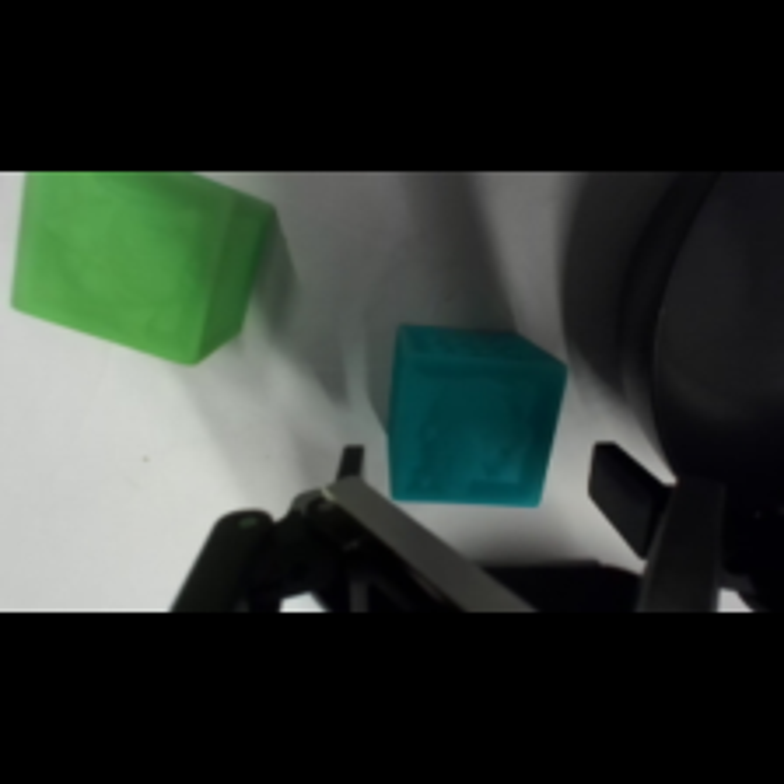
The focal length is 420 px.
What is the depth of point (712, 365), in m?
0.190
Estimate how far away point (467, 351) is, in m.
0.148
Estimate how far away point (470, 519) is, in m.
0.215
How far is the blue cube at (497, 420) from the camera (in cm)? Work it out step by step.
True span ≈ 5.6 cm
Opposite edges: (394, 412), (555, 425)
Span in pixels = √((555 - 394)² + (425 - 412)²) = 162 px
Depth = focal length × true span / span in pixels = 420 × 5.6 / 162 = 14.5 cm
